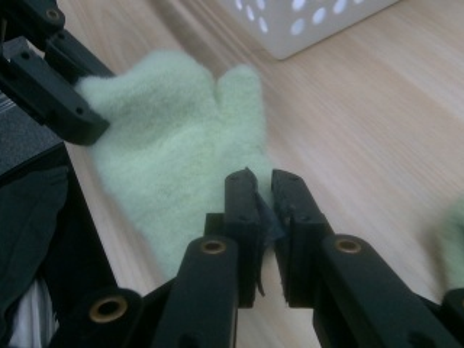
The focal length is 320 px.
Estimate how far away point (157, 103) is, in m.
0.123
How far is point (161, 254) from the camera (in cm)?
11.0
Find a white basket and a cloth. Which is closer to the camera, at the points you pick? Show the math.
White basket: at (289, 25), depth: about 17.6 cm
Cloth: at (183, 137), depth: about 12.4 cm
Compare the depths: 12.4 < 17.6
Closer to the camera: cloth
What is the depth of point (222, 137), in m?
0.123
